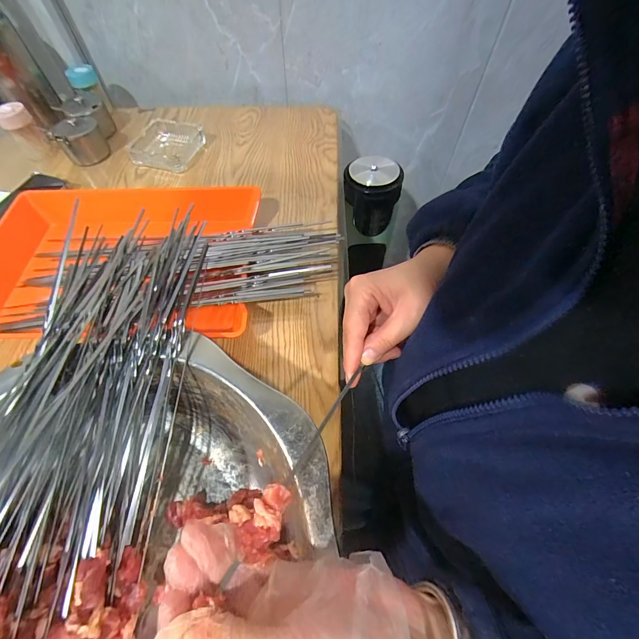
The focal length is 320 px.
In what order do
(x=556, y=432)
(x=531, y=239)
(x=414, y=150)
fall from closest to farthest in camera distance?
1. (x=556, y=432)
2. (x=531, y=239)
3. (x=414, y=150)

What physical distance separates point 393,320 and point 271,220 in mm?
281

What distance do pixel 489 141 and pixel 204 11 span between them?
659 millimetres

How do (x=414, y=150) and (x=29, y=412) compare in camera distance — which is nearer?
(x=29, y=412)

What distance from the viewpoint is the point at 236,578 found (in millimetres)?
192

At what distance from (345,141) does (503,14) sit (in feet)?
1.144

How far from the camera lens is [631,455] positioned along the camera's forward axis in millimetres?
149

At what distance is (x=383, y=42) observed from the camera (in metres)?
0.608

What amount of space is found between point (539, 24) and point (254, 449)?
2.772 ft

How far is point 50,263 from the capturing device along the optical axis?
1.368 feet

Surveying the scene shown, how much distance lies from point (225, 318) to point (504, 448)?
0.986ft

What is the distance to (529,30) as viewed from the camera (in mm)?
590

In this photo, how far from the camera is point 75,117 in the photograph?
496 millimetres

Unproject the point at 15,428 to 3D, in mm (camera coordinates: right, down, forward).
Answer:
(-236, 83, 242)

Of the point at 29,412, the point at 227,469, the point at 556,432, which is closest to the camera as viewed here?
the point at 556,432

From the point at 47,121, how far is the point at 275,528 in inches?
30.77

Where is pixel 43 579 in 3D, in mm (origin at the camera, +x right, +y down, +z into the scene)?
(-195, 181, 229)

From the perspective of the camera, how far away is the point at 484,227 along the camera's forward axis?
24.2 cm

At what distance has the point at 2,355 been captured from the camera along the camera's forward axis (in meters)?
0.357

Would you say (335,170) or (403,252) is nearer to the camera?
(335,170)

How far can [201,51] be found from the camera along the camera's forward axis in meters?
0.566

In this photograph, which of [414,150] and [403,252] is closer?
[414,150]

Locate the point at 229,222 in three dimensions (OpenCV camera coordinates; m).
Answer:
(-0.134, -0.145, 0.464)
